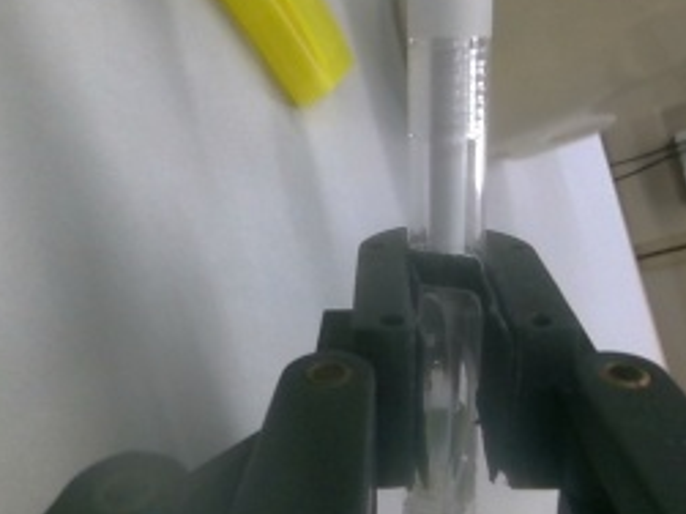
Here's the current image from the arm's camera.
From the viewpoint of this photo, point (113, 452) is 4 inches away.
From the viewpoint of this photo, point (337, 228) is 7 inches away.
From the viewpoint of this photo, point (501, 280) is 3 inches away.
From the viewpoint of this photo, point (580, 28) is 7 inches away.
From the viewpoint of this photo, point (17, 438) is 4 inches away.
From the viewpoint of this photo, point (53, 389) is 4 inches away.
